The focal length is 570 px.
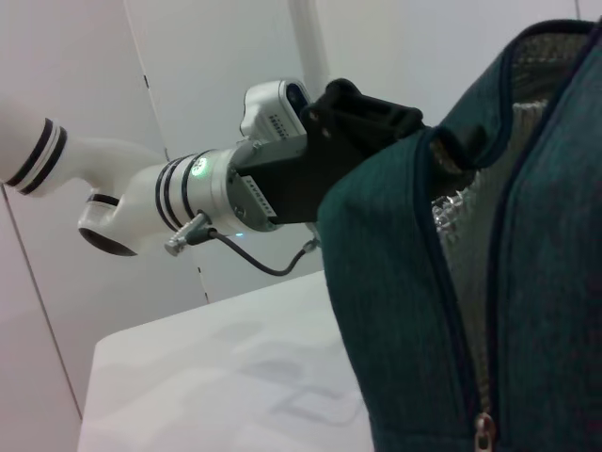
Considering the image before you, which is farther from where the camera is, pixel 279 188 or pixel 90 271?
pixel 90 271

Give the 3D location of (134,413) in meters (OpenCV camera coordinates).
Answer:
(-0.139, 0.149, 0.461)

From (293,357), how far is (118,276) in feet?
3.57

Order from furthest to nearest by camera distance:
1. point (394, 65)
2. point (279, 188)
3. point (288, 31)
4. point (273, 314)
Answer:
point (288, 31)
point (394, 65)
point (273, 314)
point (279, 188)

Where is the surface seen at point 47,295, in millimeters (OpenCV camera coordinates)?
(-651, 169, 1440)

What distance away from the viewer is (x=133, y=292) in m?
1.50

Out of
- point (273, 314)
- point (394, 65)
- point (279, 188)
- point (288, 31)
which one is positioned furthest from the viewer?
point (288, 31)

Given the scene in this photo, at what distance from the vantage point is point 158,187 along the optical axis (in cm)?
38.4

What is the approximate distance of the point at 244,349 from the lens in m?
0.54

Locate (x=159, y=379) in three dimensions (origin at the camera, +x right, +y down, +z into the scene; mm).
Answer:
(-133, 137, 517)

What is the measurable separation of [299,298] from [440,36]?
463 mm

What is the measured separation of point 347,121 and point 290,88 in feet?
0.42

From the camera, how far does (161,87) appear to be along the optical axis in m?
1.39

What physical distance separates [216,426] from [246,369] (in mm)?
87

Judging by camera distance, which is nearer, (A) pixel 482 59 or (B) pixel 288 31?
(A) pixel 482 59

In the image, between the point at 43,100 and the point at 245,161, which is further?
the point at 43,100

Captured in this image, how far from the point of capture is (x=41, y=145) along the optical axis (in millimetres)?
403

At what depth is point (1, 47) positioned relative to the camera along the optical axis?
130.8cm

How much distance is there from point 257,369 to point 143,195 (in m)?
0.19

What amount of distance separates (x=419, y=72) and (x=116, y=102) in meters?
0.79

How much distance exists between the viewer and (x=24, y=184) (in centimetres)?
40.7

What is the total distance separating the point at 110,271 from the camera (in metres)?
1.47

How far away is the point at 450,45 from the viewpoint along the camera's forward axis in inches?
32.69
